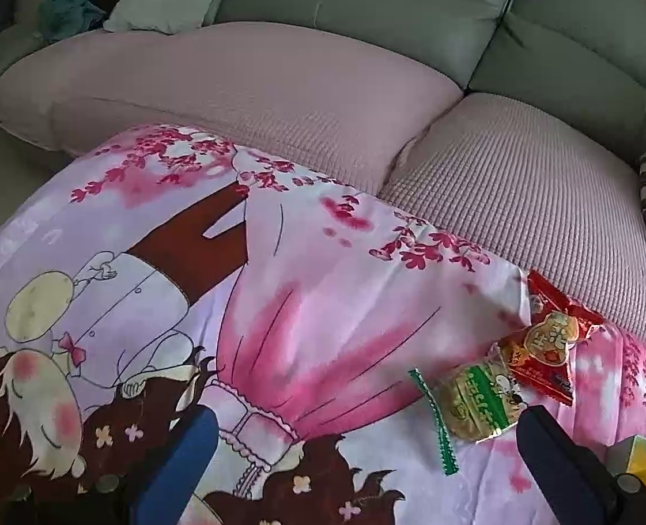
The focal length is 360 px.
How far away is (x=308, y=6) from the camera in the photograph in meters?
0.76

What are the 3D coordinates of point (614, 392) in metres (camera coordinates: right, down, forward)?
(0.240, 0.101, 0.205)

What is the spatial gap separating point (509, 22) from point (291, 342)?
0.88 metres

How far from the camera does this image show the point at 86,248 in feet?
0.78

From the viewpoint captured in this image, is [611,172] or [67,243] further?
[611,172]

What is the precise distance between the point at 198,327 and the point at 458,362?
0.17 meters

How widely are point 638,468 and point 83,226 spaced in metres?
0.47

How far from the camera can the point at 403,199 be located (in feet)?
1.23

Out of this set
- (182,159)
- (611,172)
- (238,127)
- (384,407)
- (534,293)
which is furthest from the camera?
(611,172)

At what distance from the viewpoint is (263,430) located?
0.18m

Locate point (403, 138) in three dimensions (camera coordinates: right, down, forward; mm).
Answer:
(109, -178, 471)

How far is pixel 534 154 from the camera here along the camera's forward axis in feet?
1.43

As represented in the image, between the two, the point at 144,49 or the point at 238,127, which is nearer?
the point at 238,127

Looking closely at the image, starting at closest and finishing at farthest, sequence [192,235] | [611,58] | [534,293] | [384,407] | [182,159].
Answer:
[384,407] < [534,293] < [192,235] < [182,159] < [611,58]

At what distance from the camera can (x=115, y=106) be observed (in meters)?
0.49

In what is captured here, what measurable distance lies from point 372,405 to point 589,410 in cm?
17.6

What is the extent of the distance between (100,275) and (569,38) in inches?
38.33

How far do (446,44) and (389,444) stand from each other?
84.8 centimetres

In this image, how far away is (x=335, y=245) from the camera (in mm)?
272

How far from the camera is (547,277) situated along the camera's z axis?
296mm

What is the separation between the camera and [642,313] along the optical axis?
271mm

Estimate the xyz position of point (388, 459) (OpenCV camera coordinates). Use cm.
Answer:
(3.5, 10.9, 17.2)

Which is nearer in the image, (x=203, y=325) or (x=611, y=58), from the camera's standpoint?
(x=203, y=325)
